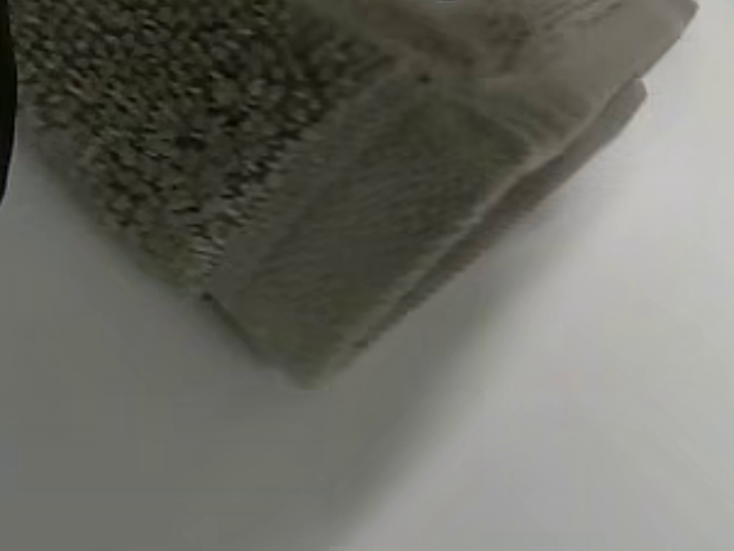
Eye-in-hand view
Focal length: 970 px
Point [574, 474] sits 8.9 inches from the camera.
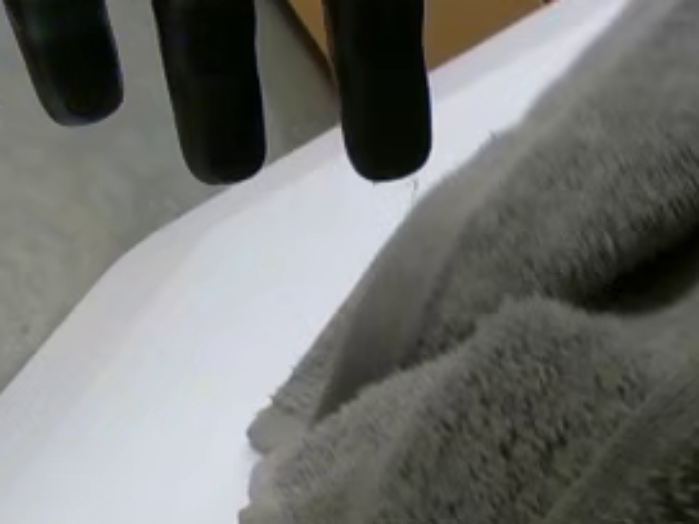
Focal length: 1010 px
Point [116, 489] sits 17.9 inches from the camera.
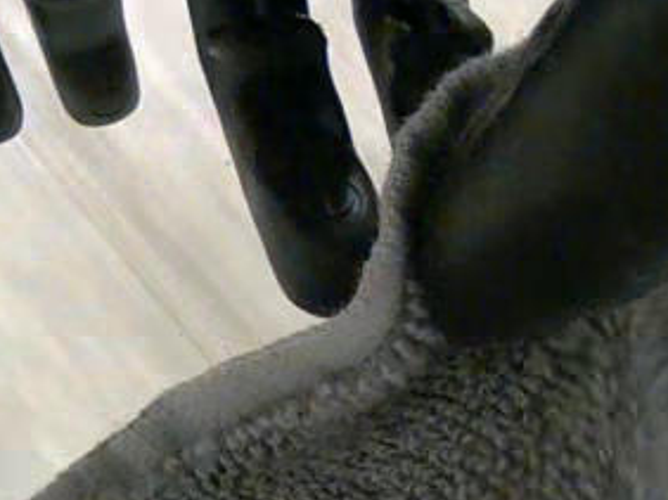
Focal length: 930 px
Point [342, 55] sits 31.8 inches from the camera.
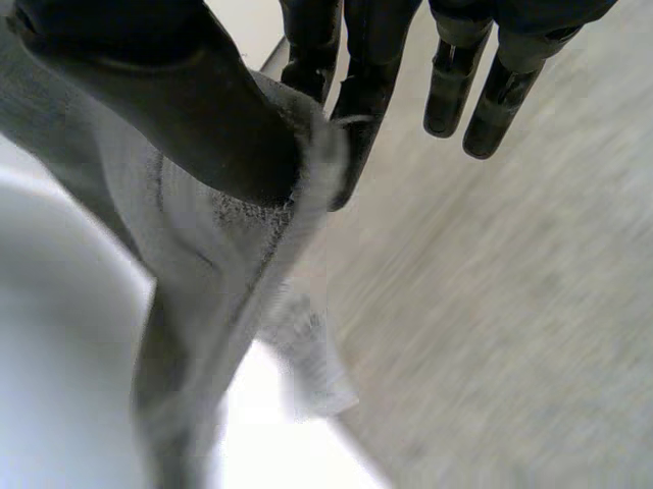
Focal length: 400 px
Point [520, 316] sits 23.3 inches from the camera.
